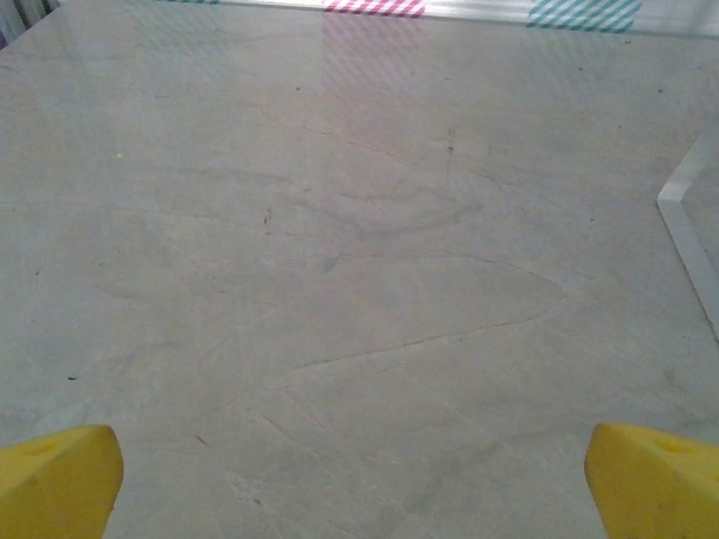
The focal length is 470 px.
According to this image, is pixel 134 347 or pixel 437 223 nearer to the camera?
pixel 134 347

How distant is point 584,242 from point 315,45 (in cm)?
24.4

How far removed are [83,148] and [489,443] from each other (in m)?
0.251

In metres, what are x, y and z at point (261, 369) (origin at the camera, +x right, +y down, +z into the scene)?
(-0.036, 0.036, 0.169)

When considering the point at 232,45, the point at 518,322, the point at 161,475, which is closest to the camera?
the point at 161,475

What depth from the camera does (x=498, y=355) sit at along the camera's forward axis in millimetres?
178

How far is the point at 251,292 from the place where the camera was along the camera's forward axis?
192mm

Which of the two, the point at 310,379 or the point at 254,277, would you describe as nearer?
the point at 310,379

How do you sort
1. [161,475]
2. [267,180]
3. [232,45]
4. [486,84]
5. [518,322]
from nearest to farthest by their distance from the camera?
[161,475], [518,322], [267,180], [486,84], [232,45]

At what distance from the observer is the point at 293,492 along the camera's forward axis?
0.464ft

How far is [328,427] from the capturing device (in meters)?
0.156

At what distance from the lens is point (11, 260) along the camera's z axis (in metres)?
0.196

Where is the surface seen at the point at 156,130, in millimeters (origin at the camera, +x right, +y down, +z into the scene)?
(-117, -80, 266)

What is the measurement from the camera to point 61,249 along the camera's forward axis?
0.202 metres

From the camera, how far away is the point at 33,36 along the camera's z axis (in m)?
0.339

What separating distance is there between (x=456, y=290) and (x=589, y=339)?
0.055 meters

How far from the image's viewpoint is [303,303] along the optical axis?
0.189 meters

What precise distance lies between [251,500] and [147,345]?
0.234 ft

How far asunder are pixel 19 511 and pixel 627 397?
0.180 m

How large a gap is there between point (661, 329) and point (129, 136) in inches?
11.06

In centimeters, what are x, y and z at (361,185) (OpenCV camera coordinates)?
(0.1, -4.3, 24.2)

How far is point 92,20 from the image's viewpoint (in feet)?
1.186

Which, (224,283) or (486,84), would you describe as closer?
(224,283)
